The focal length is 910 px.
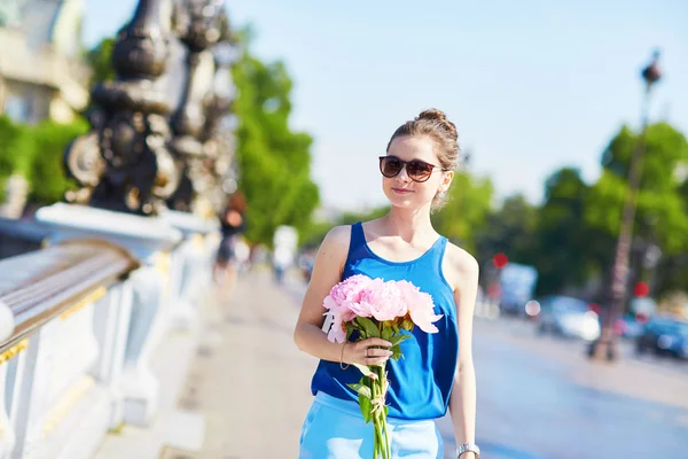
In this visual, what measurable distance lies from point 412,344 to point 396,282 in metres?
0.28

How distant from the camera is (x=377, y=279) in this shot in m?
2.70

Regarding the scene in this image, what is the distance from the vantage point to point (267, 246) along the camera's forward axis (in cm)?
6544

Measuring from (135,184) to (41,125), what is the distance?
3885 centimetres

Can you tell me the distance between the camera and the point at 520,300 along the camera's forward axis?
201ft

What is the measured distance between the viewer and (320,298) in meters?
2.96

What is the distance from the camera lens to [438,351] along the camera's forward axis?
2.97 meters

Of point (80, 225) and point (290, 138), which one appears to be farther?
point (290, 138)

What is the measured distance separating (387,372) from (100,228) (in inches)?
122

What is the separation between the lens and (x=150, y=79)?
6.06 meters

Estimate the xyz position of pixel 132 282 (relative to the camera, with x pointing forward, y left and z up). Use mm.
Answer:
(5695, 1320, -333)

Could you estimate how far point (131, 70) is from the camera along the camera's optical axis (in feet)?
19.6

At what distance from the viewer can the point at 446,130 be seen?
3.05 m

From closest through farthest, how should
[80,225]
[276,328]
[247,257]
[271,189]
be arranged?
[80,225]
[276,328]
[247,257]
[271,189]

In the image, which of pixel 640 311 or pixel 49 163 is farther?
pixel 640 311

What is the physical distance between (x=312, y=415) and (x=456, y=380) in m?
0.50

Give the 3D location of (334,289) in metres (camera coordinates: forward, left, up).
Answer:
(2.74, 0.03, -0.18)

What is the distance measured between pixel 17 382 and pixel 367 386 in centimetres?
140

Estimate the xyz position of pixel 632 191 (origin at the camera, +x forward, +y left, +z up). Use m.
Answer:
(26.33, -8.32, 1.11)

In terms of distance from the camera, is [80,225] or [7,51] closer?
[80,225]

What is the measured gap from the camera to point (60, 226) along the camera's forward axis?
5.42m

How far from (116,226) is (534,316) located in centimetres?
5115

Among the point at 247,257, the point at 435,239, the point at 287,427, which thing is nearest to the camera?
the point at 435,239
